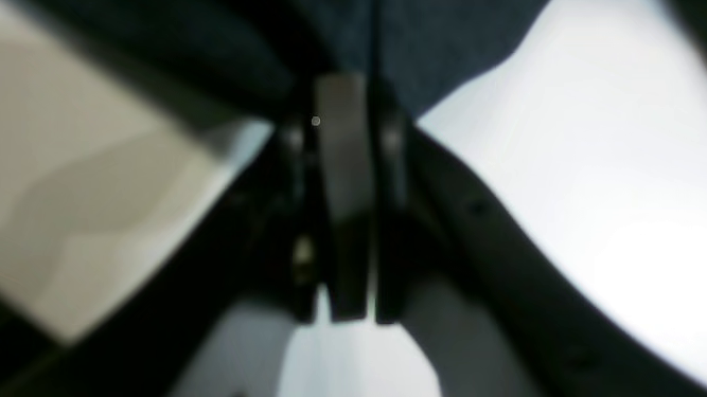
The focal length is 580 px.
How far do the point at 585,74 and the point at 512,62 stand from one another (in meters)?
0.021

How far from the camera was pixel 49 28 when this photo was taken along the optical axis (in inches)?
5.29

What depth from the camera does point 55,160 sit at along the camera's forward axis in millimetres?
136

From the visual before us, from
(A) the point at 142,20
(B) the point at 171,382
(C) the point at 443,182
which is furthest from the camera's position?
(A) the point at 142,20

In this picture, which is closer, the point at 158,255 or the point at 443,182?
the point at 443,182

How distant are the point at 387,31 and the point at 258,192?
0.066m

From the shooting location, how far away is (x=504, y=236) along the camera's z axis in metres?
0.075

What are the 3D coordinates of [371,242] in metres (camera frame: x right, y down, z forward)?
(0.003, 0.007, 0.100)

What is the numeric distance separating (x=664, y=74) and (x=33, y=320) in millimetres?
176

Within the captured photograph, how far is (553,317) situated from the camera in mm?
63

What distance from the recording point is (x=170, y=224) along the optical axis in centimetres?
14.1

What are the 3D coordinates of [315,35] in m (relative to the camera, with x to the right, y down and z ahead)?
(-0.009, -0.037, 0.130)

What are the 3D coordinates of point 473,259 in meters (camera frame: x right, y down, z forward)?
(0.015, 0.007, 0.071)

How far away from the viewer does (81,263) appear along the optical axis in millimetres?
138

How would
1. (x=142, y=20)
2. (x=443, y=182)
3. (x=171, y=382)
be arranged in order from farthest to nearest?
1. (x=142, y=20)
2. (x=443, y=182)
3. (x=171, y=382)

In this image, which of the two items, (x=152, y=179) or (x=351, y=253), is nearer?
(x=351, y=253)

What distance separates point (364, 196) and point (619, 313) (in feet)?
0.334

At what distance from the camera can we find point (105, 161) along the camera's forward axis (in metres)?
0.138

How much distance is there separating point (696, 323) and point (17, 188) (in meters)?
0.182

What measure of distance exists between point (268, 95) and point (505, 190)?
0.067 m

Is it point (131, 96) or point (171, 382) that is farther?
point (131, 96)

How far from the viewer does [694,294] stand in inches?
6.50

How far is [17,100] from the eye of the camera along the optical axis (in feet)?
0.442
